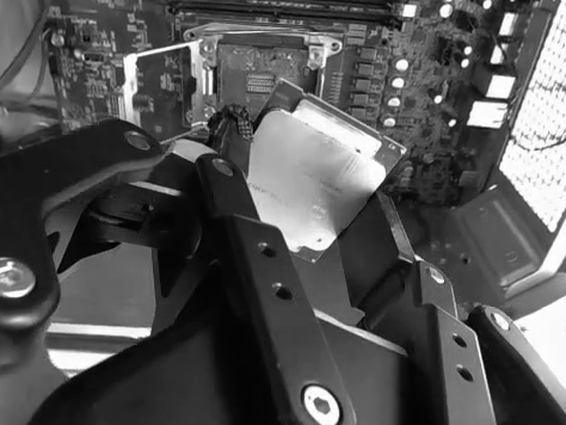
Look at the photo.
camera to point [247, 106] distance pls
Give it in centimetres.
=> Roughly 33 cm.
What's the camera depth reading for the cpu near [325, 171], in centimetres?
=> Roughly 15 cm.
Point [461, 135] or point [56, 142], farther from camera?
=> Point [461, 135].
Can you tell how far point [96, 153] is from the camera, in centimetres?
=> Roughly 10 cm.
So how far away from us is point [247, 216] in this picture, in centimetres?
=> Roughly 10 cm.
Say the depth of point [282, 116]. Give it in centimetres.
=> Roughly 14 cm.
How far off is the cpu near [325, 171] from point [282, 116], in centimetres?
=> Roughly 2 cm.
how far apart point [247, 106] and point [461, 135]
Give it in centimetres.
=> Roughly 16 cm.
